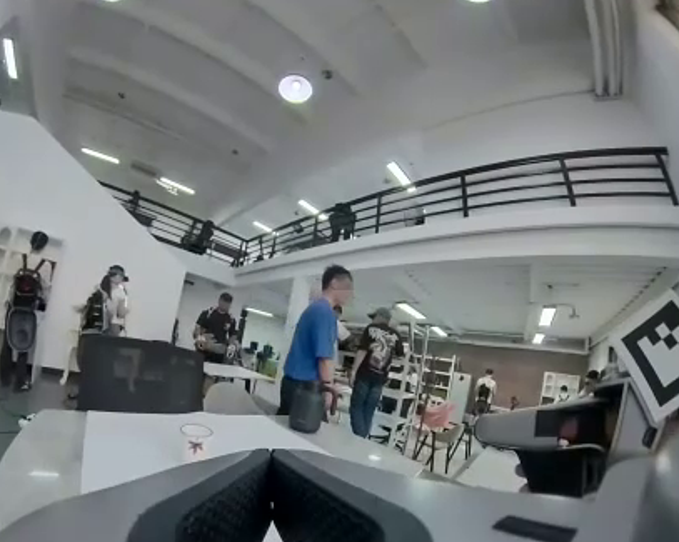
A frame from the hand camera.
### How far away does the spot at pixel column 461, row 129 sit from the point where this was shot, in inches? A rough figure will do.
149

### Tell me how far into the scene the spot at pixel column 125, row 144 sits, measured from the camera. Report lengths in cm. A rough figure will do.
540

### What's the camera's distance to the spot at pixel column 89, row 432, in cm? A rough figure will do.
33

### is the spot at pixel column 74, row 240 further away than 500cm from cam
Nope.

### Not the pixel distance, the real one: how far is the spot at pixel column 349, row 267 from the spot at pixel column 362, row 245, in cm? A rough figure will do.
36

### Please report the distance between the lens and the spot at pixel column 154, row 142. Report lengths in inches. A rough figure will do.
221

